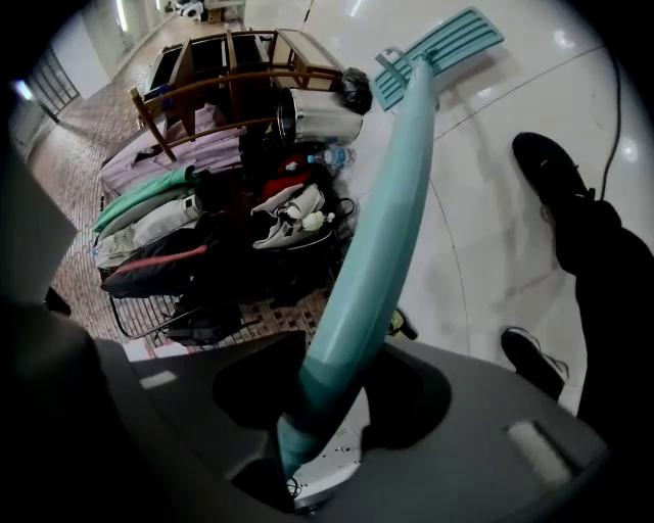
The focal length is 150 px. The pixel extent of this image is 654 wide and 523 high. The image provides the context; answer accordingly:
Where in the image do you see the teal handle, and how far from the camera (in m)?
[378,234], 0.079 m

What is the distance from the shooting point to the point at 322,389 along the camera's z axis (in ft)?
0.212

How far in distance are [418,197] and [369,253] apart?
47 millimetres

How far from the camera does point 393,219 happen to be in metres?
0.079

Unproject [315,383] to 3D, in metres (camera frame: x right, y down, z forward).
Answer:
(-0.007, 0.063, 0.066)

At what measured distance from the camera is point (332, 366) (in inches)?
2.70

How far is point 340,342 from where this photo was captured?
0.071m

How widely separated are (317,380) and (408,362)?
4.5 centimetres

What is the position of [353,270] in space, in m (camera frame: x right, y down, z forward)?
(0.013, 0.006, 0.081)

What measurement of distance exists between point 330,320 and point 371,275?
3.2 centimetres

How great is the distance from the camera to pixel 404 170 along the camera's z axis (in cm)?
8.2

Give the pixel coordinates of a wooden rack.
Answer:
(235, 70)

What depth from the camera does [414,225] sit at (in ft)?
0.263

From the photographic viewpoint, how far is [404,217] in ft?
0.258

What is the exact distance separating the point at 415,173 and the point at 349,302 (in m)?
0.087

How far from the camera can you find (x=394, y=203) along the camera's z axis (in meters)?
0.080
